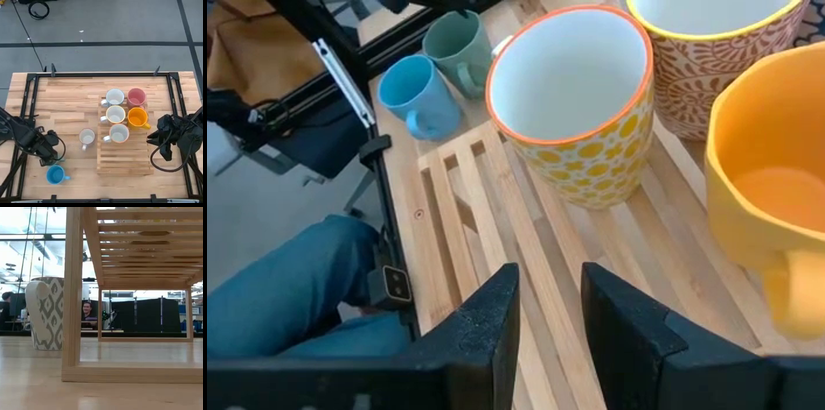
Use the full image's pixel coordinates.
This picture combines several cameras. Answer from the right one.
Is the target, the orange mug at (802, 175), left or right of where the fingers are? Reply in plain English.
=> Relative to the gripper, the orange mug at (802, 175) is on the right.
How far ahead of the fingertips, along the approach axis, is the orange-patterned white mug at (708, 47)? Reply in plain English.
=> The orange-patterned white mug at (708, 47) lies ahead of the gripper tips, along the gripper axis, by 89 millimetres.
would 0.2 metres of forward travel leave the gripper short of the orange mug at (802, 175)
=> Nope.
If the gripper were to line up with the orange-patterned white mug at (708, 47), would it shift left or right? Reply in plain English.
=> To reach the orange-patterned white mug at (708, 47), the hand has to go right.
